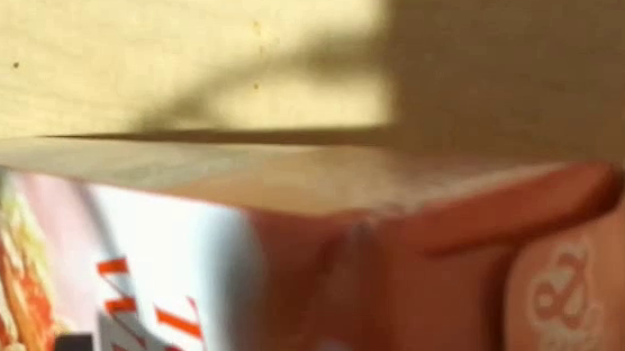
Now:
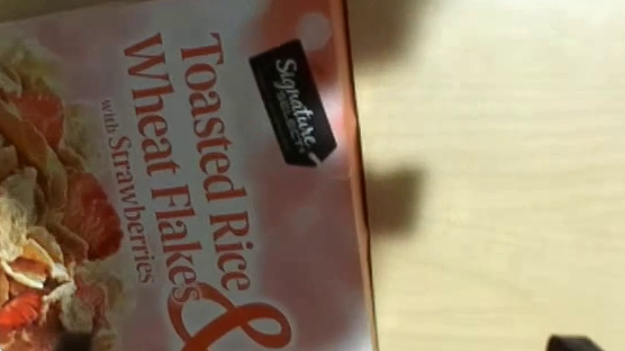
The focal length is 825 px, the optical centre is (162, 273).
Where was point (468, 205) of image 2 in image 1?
out of view
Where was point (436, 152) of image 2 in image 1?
out of view
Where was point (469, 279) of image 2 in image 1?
out of view
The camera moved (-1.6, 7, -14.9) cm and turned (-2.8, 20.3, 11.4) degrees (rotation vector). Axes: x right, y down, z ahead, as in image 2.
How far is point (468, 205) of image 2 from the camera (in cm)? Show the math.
Match in image 1: out of view, so can't triangulate
Estimated depth ≈ 40.8 cm
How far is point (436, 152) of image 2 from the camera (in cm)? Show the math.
Match in image 1: out of view, so can't triangulate
Estimated depth ≈ 40.1 cm
